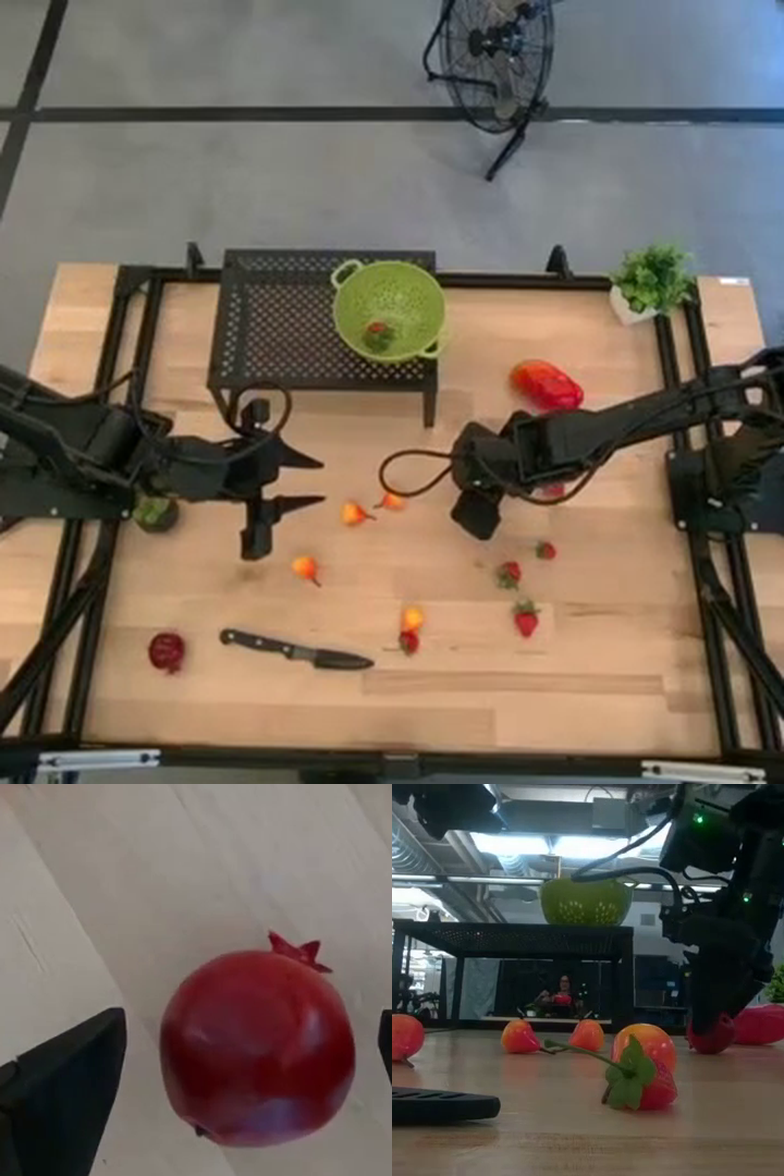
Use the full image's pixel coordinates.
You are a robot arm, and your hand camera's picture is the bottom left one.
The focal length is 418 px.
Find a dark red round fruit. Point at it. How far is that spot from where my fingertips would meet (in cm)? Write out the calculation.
Where the fingertips would meet: at (258, 1028), depth ≈ 10.9 cm
Dark red round fruit: at (258, 1051), depth ≈ 8.6 cm
Forward = object depth − fingertip depth = 8.6 − 10.9 = -2.3 cm
Right of the fingertips ≈ -0.2 cm
Down from the fingertips ≈ 0.1 cm
Total distance = √(forward² + right² + down²) = √((-2.3)² + (-0.2)² + 0.1²) = 2.3 cm
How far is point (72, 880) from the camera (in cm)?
13.1
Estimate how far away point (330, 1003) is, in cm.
9.3
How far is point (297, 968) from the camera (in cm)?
9.7
